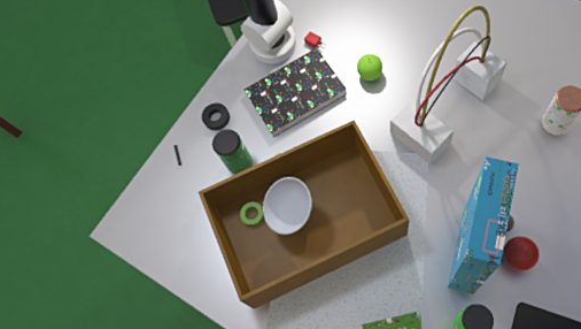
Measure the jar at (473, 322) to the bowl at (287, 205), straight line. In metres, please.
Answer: around 0.46 m
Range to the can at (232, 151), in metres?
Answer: around 1.22 m
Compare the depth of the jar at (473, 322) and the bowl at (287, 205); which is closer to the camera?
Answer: the jar
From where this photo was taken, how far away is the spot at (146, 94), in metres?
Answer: around 2.52 m
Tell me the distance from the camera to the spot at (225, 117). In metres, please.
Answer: around 1.37 m
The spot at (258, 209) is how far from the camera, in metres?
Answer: around 1.26 m
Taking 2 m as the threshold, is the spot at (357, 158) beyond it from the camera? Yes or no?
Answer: no
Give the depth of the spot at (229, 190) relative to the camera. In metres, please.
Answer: around 1.23 m
